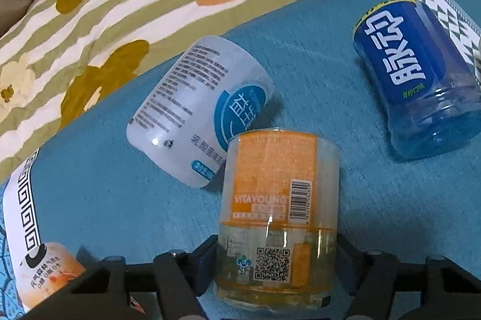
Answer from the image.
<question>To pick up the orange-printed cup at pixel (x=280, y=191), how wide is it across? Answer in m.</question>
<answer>approx. 0.052 meters</answer>
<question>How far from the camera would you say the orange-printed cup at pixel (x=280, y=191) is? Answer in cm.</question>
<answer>approx. 11.7 centimeters</answer>
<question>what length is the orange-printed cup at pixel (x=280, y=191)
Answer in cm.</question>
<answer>approx. 7.7 centimeters</answer>
